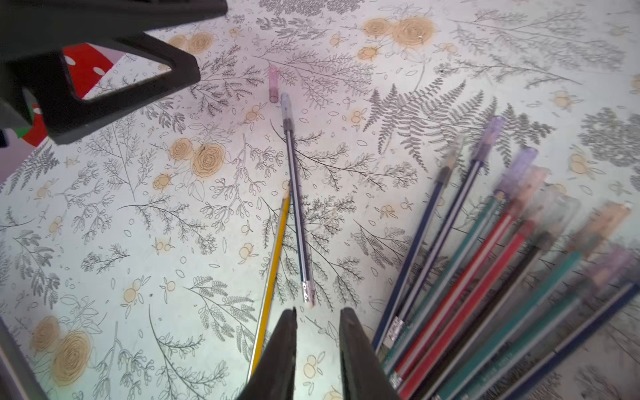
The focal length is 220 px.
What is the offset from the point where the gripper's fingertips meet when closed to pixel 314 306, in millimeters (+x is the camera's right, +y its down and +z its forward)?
(-2, 31, 84)

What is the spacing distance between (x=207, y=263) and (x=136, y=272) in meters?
0.075

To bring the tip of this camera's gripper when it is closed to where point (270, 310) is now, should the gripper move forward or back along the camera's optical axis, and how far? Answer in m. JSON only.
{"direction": "forward", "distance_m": 0.088}

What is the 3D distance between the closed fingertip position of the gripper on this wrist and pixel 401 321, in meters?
0.097

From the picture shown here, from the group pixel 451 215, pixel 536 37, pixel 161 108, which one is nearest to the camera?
pixel 451 215

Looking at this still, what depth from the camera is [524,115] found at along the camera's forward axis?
201 mm

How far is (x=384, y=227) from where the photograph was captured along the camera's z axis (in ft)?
0.625

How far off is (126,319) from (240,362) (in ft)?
0.386

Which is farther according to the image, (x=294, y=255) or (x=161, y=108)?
(x=161, y=108)

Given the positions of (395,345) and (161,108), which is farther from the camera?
(161,108)

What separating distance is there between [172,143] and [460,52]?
0.332 m

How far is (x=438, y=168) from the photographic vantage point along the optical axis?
19.9 centimetres

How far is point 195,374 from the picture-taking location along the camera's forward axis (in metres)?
0.179

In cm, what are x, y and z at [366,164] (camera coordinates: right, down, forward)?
(4.7, -2.8, 21.2)

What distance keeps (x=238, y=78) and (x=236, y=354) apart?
27.6cm

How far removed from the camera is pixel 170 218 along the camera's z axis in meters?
0.230

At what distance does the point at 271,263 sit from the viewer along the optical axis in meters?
0.194

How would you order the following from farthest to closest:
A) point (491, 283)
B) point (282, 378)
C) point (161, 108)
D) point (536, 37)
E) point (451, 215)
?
point (161, 108), point (536, 37), point (451, 215), point (491, 283), point (282, 378)

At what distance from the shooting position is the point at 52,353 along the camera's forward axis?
205mm

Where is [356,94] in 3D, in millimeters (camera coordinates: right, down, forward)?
(43, -102, 241)

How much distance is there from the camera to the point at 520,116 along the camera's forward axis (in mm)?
202

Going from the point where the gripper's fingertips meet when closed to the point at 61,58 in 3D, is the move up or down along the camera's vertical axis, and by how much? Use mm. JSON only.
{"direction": "up", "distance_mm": 93}

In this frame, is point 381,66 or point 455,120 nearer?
point 455,120

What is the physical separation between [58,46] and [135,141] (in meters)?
0.251

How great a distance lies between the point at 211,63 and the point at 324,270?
287 millimetres

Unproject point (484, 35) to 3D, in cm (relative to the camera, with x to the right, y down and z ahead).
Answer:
(17.8, -15.9, 23.7)

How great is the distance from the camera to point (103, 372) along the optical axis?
19.2 cm
